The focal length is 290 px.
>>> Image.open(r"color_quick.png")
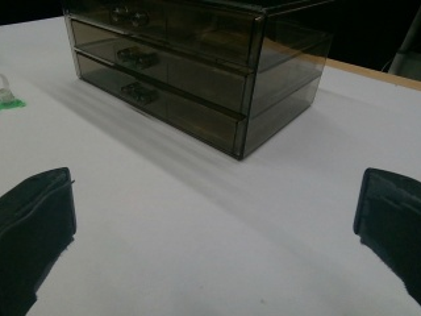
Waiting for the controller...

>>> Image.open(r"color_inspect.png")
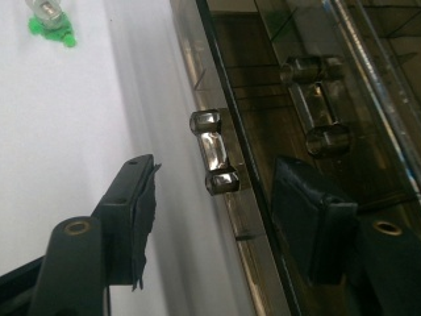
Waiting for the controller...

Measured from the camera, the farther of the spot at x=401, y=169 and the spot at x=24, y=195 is the spot at x=24, y=195.
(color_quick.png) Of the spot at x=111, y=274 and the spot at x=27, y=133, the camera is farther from the spot at x=27, y=133.
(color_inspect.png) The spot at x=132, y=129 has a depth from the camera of 16.3 centimeters.
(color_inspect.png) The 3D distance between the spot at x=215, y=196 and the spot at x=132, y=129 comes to 6.2 centimeters.
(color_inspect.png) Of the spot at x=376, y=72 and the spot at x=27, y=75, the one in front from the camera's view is the spot at x=376, y=72.
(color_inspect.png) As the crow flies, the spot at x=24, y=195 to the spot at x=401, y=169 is 15.3 centimeters.
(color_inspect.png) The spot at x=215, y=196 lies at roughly 16.7 centimeters from the camera.
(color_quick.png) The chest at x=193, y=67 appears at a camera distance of 21.1 centimeters.
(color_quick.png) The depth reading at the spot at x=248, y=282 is 14.4 centimeters.
